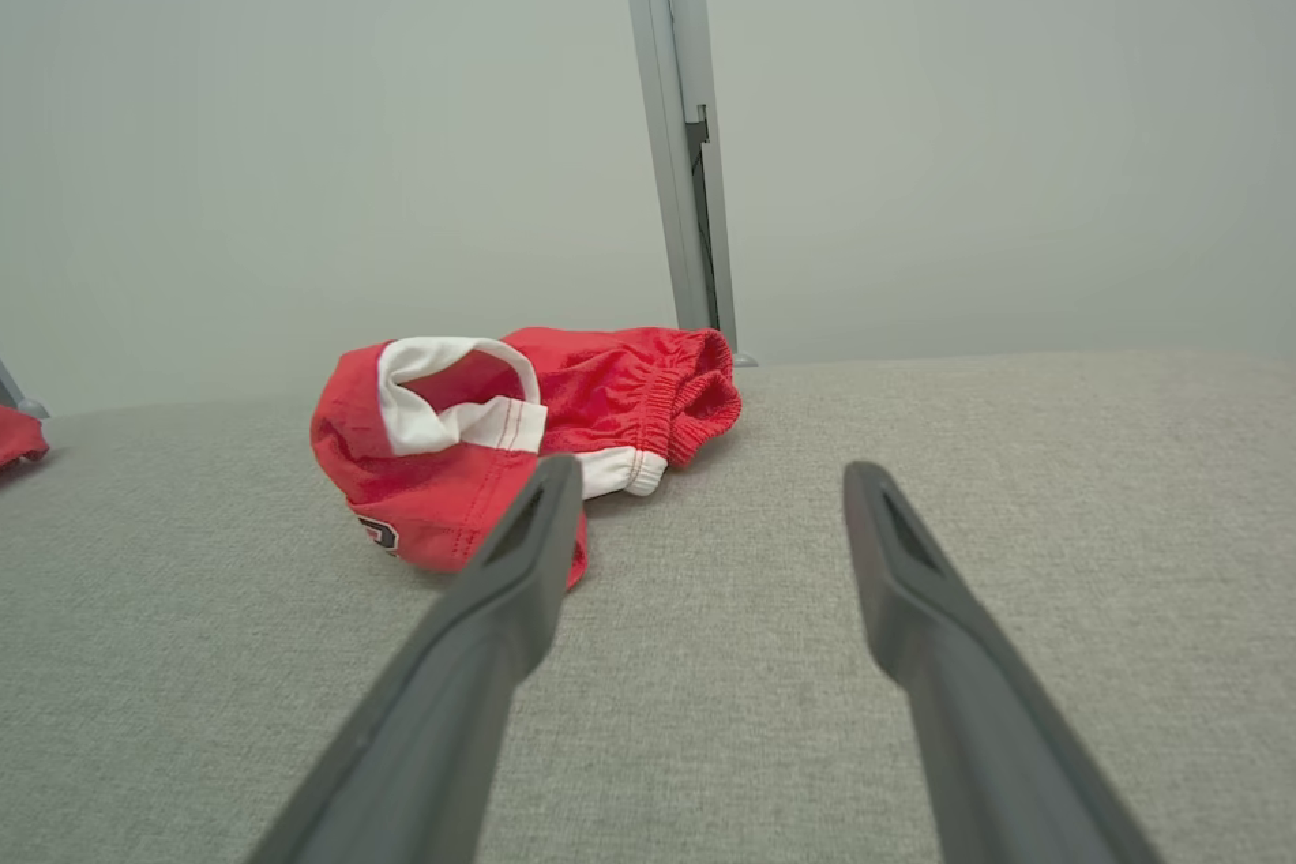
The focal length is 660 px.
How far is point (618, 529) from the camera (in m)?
0.29
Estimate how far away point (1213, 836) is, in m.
0.16
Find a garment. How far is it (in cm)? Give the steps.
Position in the image: (442, 416)
Opposite edges: (319, 462), (722, 432)
Size in the image = sqrt((722 - 319)^2 + (462 - 432)^2) = 404 px
True size ≈ 16.5 cm
Depth = focal length * true size / size in the image = 660 * 16.5 / 404 = 27.0 cm
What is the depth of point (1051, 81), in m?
0.56
